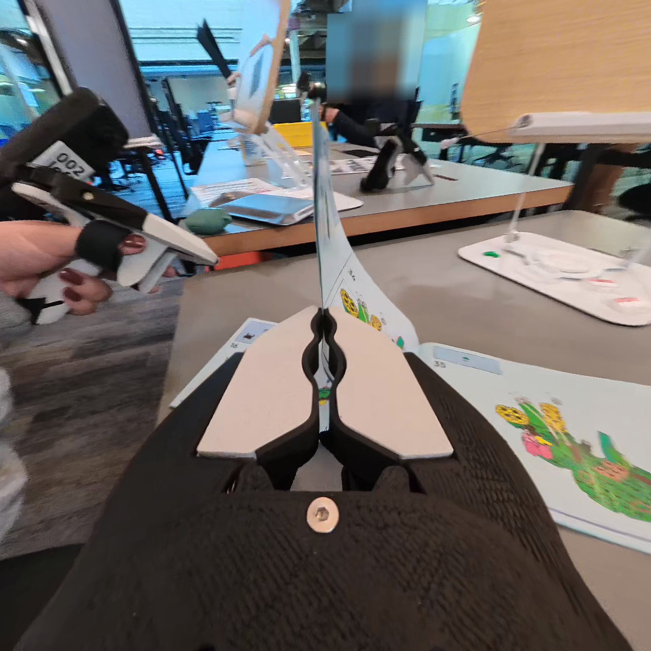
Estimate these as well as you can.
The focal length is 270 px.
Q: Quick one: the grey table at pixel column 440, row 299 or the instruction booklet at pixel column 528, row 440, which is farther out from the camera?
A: The grey table.
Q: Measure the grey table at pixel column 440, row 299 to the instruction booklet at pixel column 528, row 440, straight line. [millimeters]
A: 179 mm.
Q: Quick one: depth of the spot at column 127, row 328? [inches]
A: 60.8 in.
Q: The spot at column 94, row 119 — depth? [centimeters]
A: 22.4 cm.
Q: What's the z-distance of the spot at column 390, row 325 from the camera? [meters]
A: 0.174 m.
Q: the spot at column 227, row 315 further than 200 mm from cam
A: Yes.
